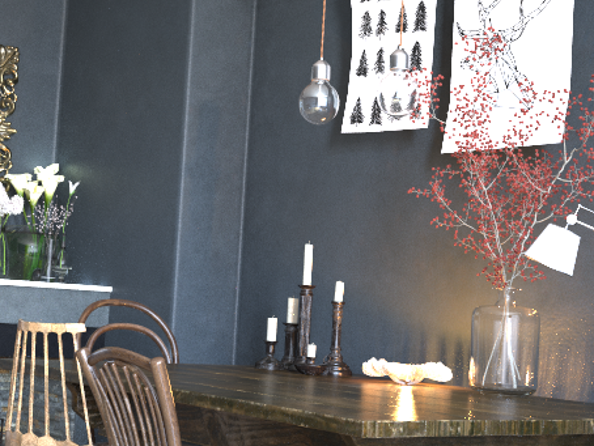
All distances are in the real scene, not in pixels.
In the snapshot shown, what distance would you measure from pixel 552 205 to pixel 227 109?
5.91 feet

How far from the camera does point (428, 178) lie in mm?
3798

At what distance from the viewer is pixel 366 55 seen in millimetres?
3945

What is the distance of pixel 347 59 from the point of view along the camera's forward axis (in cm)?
418

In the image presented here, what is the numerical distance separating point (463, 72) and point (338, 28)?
2.58 feet

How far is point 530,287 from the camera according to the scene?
135 inches

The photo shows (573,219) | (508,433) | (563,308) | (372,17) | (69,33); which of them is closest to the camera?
(508,433)

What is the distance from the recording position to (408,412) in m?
2.33

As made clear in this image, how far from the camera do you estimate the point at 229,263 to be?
4.55 metres

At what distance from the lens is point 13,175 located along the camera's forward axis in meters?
5.04

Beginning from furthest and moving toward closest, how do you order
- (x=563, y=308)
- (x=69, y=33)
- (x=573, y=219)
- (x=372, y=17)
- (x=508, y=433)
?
(x=69, y=33)
(x=372, y=17)
(x=563, y=308)
(x=573, y=219)
(x=508, y=433)

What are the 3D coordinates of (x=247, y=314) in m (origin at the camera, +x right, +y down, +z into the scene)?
(-0.19, 0.36, 4.51)

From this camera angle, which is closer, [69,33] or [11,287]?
[11,287]

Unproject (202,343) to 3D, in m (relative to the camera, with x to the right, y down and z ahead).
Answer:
(-0.37, 0.46, 4.46)

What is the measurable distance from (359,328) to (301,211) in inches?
21.6

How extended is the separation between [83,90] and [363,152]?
164 cm

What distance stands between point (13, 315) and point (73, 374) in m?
1.64

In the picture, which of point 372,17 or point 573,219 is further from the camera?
point 372,17

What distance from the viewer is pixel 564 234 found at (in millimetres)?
2658

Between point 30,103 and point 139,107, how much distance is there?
76cm

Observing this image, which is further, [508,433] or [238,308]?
[238,308]

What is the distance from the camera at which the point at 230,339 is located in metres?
4.54

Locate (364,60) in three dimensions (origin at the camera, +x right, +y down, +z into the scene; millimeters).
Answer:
(226, -549, 3952)
